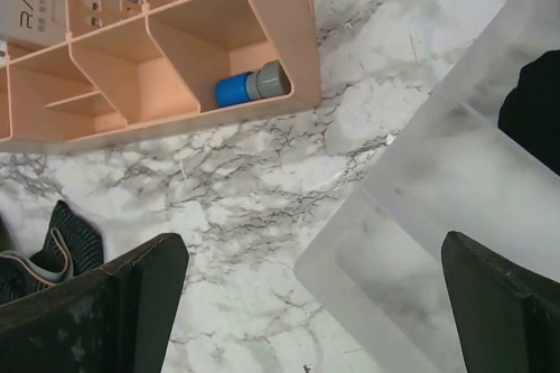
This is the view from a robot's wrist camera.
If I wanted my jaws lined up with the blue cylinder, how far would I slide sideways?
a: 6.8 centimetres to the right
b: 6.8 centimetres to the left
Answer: b
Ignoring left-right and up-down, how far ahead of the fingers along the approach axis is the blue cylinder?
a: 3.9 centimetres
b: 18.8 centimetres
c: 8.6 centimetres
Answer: b
